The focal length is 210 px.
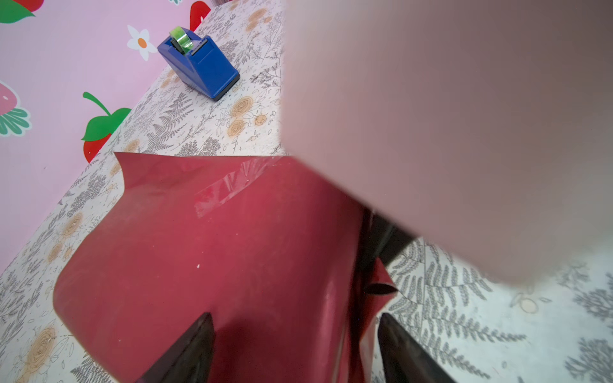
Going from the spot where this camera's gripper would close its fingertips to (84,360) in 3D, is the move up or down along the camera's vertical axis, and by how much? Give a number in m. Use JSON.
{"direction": "down", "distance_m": 0.101}

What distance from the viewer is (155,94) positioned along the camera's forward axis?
0.474 m

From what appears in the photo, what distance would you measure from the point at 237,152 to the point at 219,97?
13.9 centimetres

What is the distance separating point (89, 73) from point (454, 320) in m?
0.688

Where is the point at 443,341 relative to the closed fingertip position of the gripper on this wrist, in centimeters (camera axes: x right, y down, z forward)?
(8.7, 2.7, 3.2)

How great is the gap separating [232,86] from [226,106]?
45mm

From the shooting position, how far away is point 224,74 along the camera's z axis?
13.51 inches

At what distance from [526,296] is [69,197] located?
2.065 feet

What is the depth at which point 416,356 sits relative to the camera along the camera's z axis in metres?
0.068

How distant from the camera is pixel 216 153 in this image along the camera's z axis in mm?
292

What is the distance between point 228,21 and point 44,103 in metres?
0.401

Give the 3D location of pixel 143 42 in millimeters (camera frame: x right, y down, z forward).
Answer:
(-369, -356, 514)

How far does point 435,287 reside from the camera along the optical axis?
0.456ft

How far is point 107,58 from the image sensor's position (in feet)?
1.520

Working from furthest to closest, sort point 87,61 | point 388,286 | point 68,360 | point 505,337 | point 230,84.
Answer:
point 87,61 → point 230,84 → point 68,360 → point 505,337 → point 388,286

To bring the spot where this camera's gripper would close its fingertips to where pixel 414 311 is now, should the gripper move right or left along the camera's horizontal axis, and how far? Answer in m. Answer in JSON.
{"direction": "right", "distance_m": 0.076}

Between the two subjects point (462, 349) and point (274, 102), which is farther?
point (274, 102)

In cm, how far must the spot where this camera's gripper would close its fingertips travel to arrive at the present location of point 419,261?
10.2

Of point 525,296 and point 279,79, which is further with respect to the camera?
point 279,79

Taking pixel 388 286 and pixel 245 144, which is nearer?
pixel 388 286

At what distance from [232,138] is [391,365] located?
283mm

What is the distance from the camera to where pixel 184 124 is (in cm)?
36.3

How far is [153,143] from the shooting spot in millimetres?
374

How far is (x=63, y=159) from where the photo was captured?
1.407 feet

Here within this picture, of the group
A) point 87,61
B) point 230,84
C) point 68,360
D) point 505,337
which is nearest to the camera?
point 505,337

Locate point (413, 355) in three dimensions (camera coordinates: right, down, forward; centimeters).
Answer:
(3.7, 4.6, 6.8)

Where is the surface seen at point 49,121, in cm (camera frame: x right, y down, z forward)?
(-47.1, -14.3, 40.7)
